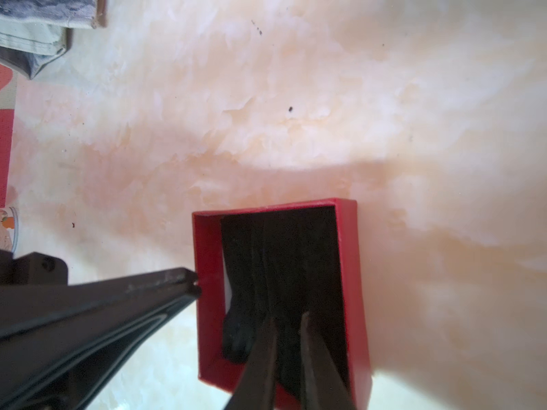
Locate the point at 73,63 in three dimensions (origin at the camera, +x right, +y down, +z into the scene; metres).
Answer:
(-0.248, -0.164, 0.294)

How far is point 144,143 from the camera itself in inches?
8.23

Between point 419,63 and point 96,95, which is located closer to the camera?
point 419,63

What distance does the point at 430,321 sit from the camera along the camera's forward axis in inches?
3.76

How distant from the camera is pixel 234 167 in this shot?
15.4cm

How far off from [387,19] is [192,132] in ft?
0.46

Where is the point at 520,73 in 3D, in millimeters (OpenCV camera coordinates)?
(94, -47, 81)

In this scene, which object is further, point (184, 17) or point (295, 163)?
point (184, 17)

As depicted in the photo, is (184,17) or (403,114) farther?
(184,17)

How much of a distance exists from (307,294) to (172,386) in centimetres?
14.6

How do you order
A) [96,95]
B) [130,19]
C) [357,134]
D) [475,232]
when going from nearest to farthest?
[475,232]
[357,134]
[130,19]
[96,95]

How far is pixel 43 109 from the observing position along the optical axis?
343mm

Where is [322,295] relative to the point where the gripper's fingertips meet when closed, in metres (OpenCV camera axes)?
(0.018, -0.008, 0.012)

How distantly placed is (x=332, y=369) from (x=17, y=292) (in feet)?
0.30

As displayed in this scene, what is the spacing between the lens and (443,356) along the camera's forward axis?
0.305 ft

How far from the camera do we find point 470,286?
8.9cm

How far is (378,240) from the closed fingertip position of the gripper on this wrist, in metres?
0.06

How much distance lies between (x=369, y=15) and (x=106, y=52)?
0.27 meters

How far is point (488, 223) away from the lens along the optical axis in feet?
0.28

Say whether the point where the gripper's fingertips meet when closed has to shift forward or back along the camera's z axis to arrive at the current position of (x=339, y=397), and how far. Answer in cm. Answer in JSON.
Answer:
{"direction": "back", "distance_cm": 3.6}

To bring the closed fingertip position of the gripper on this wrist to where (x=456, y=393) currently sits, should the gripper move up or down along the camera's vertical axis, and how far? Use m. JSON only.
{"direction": "down", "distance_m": 0.023}

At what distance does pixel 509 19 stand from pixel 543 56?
0.062 feet

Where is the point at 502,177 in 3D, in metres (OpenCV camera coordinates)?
(0.089, -0.010, 0.084)

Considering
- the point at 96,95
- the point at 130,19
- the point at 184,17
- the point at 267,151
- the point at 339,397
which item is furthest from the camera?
the point at 96,95

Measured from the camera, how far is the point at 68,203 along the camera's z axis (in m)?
0.29

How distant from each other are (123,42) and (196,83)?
12.4cm

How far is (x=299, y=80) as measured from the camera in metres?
0.13
